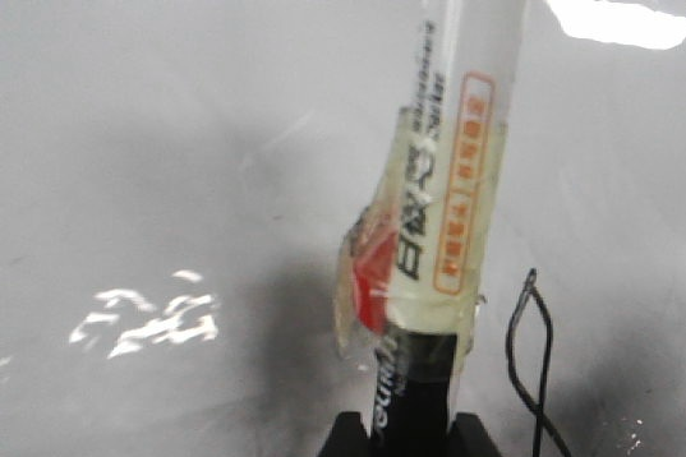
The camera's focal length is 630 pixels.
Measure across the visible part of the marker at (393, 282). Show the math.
Real size ≈ 2.6 cm
Opposite edges: (337, 273), (480, 297)
Size in pixels = sqrt((480 - 337)^2 + (297 - 273)^2) = 145 px
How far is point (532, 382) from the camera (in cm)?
18.1
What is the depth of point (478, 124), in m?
0.090
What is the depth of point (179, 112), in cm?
11.6
